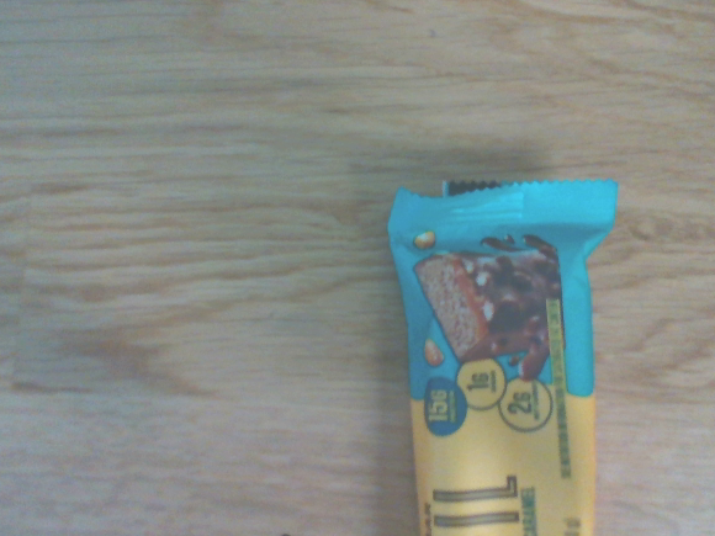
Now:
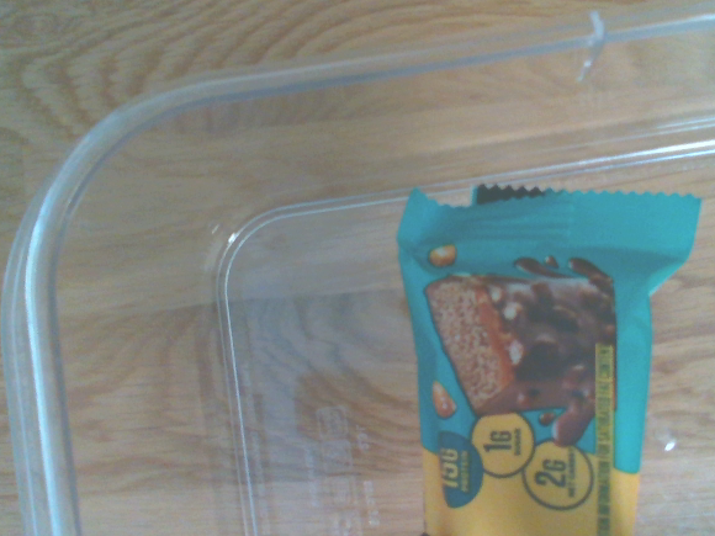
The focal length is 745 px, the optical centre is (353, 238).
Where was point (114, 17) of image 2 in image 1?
out of view
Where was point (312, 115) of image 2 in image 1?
out of view
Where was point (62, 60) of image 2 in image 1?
out of view
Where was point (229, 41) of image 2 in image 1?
out of view
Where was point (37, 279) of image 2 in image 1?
out of view
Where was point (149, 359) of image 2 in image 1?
out of view
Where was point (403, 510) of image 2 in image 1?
out of view
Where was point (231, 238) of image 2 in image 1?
out of view
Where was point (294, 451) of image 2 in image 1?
out of view
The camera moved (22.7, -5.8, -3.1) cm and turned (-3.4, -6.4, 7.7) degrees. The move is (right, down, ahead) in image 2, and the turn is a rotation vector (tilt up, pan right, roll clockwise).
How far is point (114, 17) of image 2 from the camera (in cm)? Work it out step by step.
In image 1: out of view, so can't triangulate
Depth ≈ 21.8 cm
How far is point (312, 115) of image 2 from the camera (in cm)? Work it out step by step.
In image 1: out of view, so can't triangulate
Depth ≈ 21.4 cm
